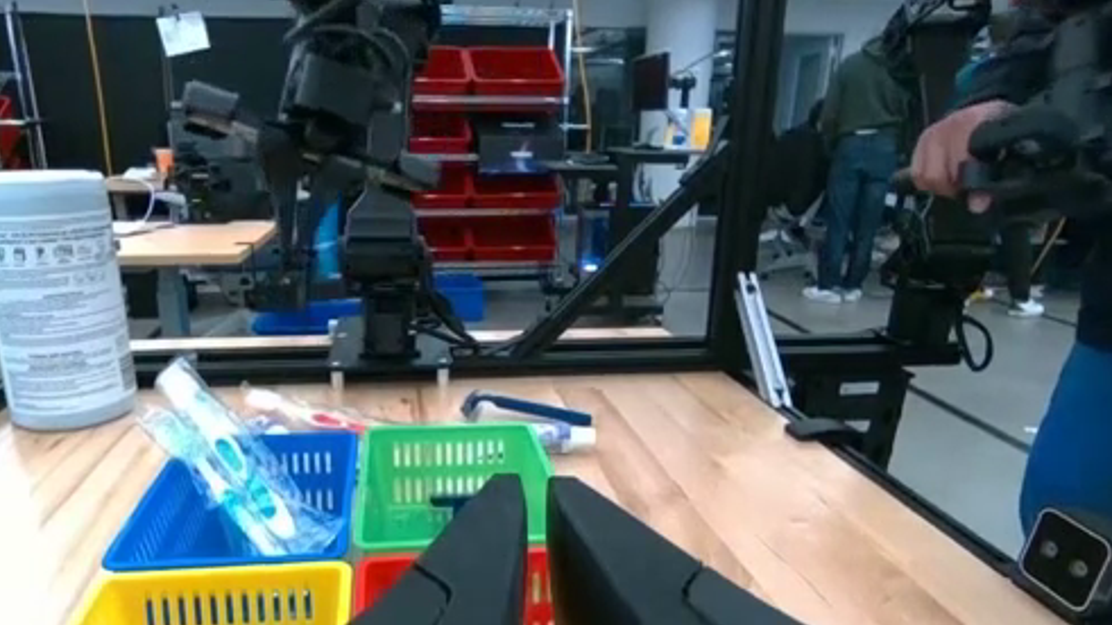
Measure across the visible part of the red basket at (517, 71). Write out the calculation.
Actual size ≈ 47.9 cm
Edges: (474, 72), (562, 72)
Size in the image = 562 - 474 = 88 px
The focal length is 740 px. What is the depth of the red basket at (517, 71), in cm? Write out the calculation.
Depth = focal length * actual size / size in the image = 740 * 47.9 / 88 = 402.8 cm
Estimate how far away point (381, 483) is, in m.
0.49
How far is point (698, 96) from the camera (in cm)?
383.3
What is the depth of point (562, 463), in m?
0.57
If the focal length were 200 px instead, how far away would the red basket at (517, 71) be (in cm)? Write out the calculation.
Depth = focal length * actual size / size in the image = 200 * 47.9 / 88 = 108.9 cm
